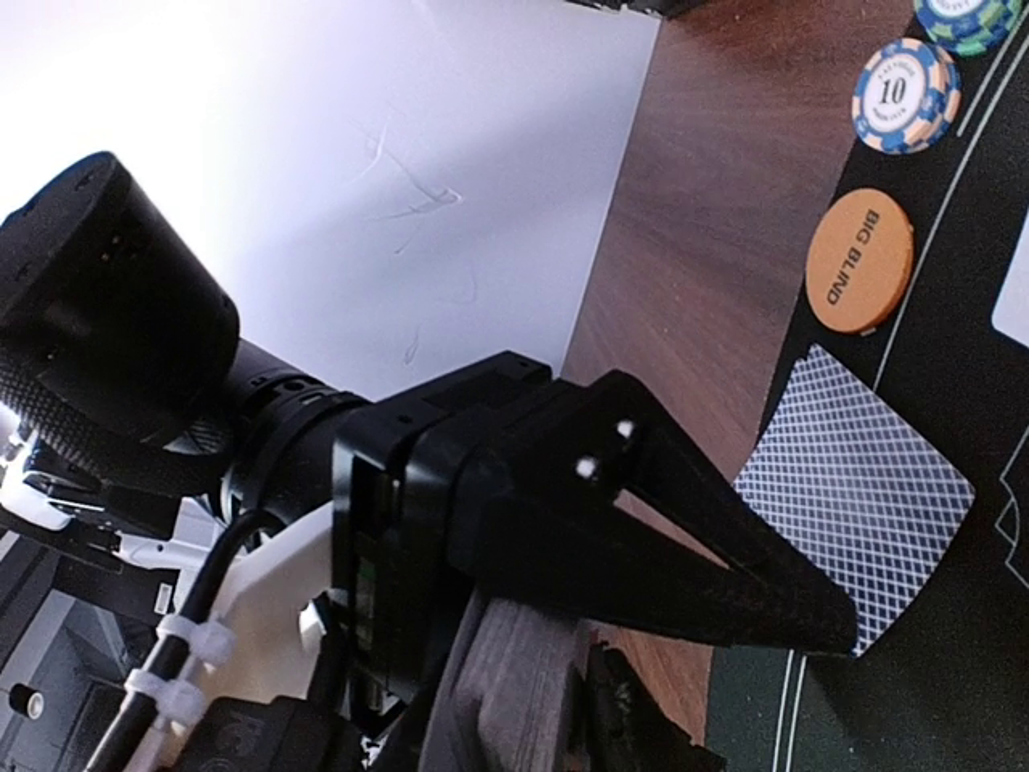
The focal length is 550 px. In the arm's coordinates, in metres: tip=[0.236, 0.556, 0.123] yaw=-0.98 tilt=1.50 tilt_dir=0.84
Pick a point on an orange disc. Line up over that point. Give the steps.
Orange disc: at (862, 245)
Going straight down, the gripper lands at: (531, 673)
Gap right in the image ~ 0.069 m
Gap up in the image ~ 0.104 m
Image right, in the arm's axes = (cos(yaw), sin(yaw)) = (cos(-0.98), sin(-0.98)) = (0.557, -0.830)
Image up, in the arm's axes = (-sin(yaw), cos(yaw)) = (0.830, 0.557)
Move = gap right * image right + gap up * image up = 0.069 * (0.557, -0.830) + 0.104 * (0.830, 0.557) = (0.125, 0.001) m
Target = tip + move = (0.236, 0.556) + (0.125, 0.001) = (0.361, 0.557) m
Length of the move = sqrt(0.125**2 + 0.001**2) = 0.125 m
Lined up before moving (within 0.02 m)? 0.125 >= 0.02, so no
